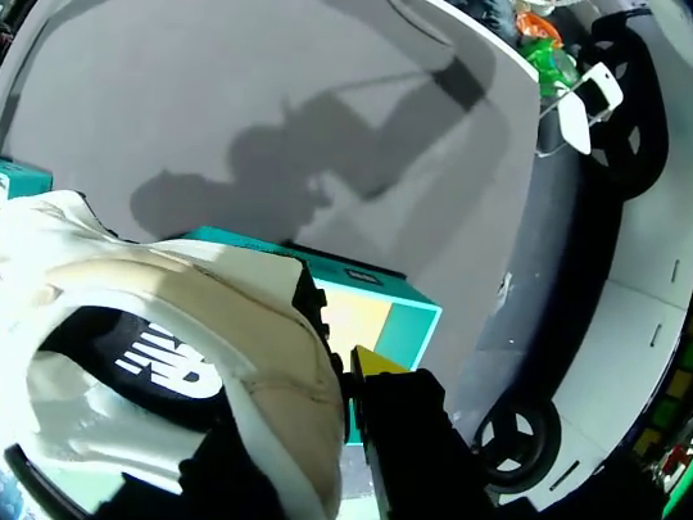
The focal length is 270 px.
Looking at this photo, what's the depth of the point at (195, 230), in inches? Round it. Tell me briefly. Maybe 15 inches.
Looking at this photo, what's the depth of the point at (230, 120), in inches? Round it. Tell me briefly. Maybe 15 inches.
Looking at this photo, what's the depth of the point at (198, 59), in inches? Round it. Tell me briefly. Maybe 13 inches.
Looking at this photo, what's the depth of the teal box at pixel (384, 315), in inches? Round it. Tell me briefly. Maybe 20 inches.
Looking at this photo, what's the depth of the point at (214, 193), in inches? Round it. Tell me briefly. Maybe 16 inches.
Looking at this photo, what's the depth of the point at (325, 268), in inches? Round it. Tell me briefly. Maybe 15 inches.
